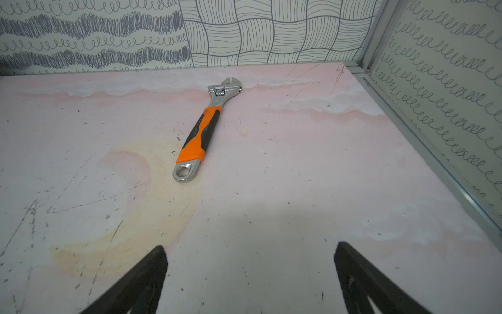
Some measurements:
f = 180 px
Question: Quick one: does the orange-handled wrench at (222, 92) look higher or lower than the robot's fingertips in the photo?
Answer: higher

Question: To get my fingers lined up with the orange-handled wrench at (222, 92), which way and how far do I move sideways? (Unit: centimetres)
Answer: 4.5 cm left

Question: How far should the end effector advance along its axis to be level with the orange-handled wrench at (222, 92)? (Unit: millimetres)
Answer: 235 mm

